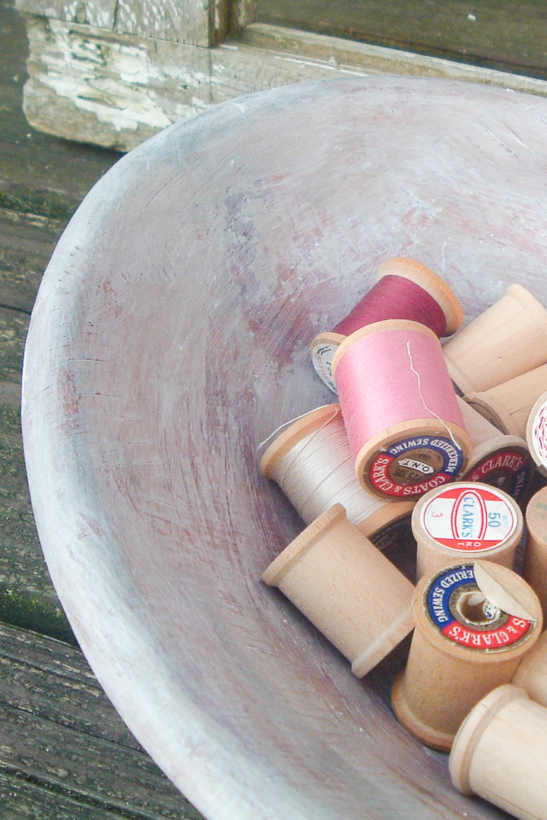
how wide would u say the pink thread spool @ (400, 408) is
In centimeters, please. -> 2.9 cm
how wide would u say the empty wooden spool @ (462, 646) is
In centimeters, please. -> 2.5 cm
what depth is the empty wooden spool @ (462, 646) at
In centimeters, please. -> 25.8 cm
